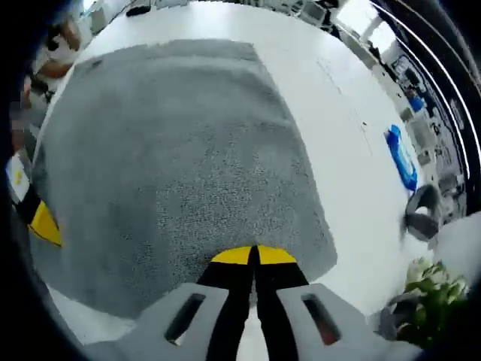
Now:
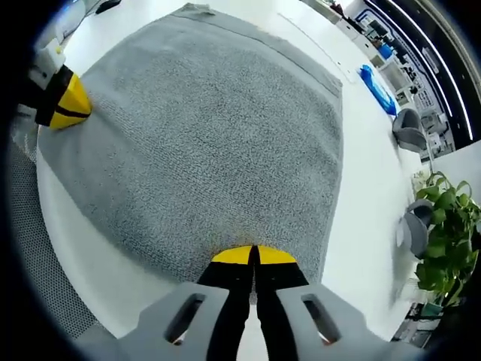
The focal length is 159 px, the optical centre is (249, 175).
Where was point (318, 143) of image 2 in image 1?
hidden
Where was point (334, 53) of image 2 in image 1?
[363, 110]
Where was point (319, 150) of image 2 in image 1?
hidden
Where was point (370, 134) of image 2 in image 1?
[374, 225]
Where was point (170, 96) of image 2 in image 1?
[123, 158]
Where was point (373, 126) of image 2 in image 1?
[382, 212]
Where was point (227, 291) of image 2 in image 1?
on the gripper
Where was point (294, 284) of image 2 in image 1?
on the gripper
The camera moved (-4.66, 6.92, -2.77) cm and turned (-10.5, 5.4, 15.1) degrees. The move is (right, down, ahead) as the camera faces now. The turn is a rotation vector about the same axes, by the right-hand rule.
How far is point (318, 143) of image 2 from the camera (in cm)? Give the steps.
Same point in image 1: hidden, so can't triangulate
Depth by eye ≈ 16.2 cm
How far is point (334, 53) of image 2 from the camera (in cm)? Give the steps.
Same point in image 1: (363, 110)
Lens distortion: too large to triangulate
Depth by eye ≈ 28.5 cm
